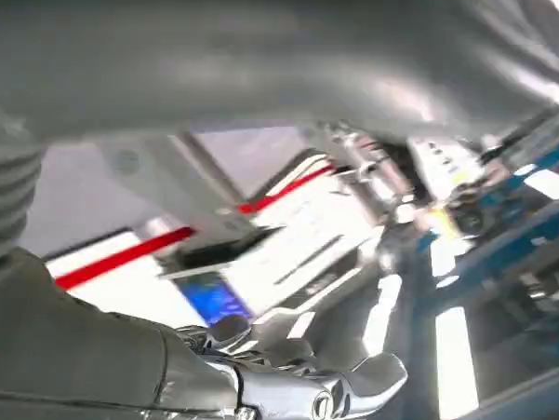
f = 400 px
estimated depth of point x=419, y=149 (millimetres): 1906
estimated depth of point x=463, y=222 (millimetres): 1987
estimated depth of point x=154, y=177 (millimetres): 1413
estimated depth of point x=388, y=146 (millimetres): 2050
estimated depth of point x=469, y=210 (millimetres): 2002
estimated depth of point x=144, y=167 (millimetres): 1412
